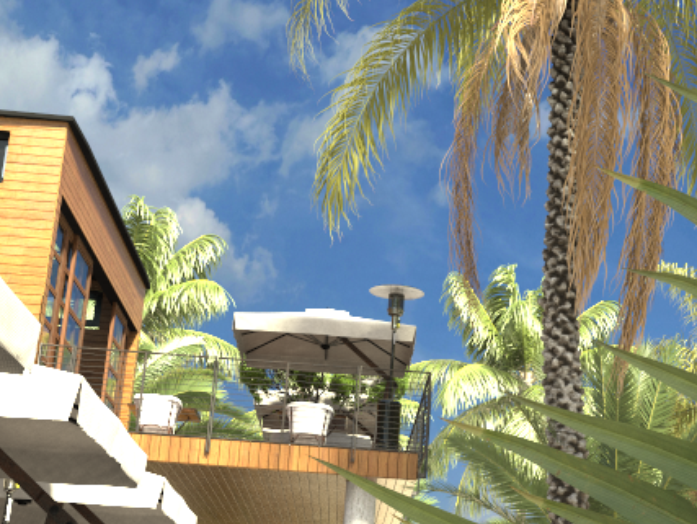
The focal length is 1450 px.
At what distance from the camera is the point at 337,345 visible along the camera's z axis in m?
20.2

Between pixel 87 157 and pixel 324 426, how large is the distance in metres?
4.74

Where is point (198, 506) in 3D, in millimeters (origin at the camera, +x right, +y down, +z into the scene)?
(-2201, 3600, 21416)

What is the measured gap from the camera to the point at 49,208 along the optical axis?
1776 centimetres

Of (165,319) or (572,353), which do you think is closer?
(572,353)

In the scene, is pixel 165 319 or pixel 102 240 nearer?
pixel 102 240

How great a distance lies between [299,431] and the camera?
61.5 feet

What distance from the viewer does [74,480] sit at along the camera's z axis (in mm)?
8889

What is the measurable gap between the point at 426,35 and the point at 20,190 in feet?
17.4

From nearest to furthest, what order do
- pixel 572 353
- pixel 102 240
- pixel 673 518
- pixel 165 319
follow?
pixel 673 518, pixel 572 353, pixel 102 240, pixel 165 319

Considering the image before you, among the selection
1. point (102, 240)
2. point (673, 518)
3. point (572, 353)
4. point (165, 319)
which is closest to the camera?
point (673, 518)

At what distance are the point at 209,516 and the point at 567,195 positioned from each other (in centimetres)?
1021

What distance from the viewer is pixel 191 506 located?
2147 centimetres

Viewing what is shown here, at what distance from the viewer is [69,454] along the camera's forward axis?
894cm

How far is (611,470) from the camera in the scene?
51 cm

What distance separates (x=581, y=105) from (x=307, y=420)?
22.0 feet

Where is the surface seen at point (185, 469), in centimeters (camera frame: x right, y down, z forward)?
(-197, 251, 1761)

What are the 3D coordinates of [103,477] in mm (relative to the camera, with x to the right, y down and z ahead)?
(-1488, 1312, 8890)

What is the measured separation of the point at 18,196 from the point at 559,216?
274 inches

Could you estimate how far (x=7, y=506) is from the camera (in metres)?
9.26

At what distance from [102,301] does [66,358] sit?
18.8 ft

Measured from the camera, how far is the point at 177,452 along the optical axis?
677 inches
